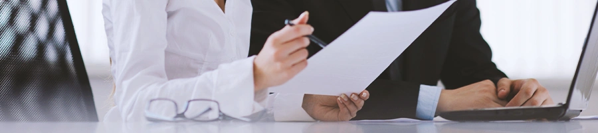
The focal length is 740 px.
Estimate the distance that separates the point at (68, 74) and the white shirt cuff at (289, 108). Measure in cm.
36.3
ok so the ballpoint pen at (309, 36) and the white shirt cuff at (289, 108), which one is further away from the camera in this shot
white shirt cuff
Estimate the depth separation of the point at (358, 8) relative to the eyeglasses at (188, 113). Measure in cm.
57.7
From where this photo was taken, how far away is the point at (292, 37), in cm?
88.0
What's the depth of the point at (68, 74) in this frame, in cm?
119.9
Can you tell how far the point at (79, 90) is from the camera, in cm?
121.3
